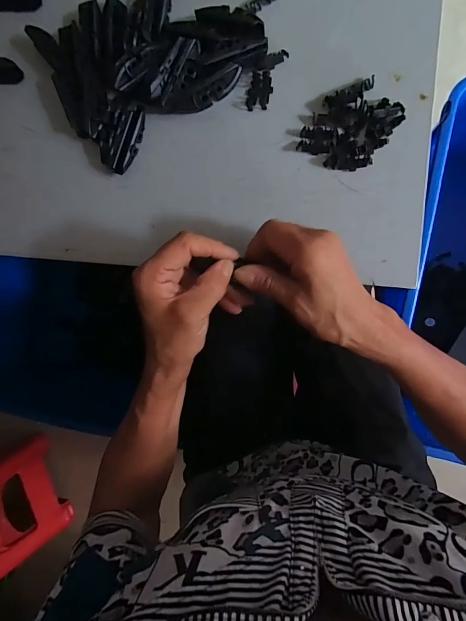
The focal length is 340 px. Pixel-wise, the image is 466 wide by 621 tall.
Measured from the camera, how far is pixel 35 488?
1026 millimetres

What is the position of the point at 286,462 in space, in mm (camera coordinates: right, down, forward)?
(64, 177, 421)

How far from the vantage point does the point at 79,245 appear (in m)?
0.383

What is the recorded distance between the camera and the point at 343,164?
0.307 metres

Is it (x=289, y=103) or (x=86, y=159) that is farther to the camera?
(x=86, y=159)

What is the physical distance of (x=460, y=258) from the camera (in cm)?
80.9

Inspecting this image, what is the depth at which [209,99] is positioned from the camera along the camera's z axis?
319 millimetres

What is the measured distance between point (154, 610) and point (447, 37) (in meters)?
1.170

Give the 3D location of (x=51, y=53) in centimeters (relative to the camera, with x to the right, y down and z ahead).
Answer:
(-19.6, -28.0, 34.8)

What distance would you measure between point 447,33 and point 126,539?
1173 millimetres

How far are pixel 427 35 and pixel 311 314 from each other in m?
0.283

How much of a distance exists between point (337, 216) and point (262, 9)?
21.7cm

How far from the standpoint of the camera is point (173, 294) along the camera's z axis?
0.255m

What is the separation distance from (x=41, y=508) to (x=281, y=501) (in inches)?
39.25

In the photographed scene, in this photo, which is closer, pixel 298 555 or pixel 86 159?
pixel 298 555

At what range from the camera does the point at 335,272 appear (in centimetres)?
23.7

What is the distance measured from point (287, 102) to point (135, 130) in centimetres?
15.7

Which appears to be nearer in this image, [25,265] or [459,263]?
[459,263]

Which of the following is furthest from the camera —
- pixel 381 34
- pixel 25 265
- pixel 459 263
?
pixel 25 265

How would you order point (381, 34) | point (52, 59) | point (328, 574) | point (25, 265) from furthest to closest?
point (25, 265)
point (52, 59)
point (381, 34)
point (328, 574)

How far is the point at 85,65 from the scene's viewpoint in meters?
0.334

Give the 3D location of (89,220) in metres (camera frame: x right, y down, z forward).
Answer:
(-0.158, -0.102, 0.372)

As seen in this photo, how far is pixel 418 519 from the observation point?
0.262m
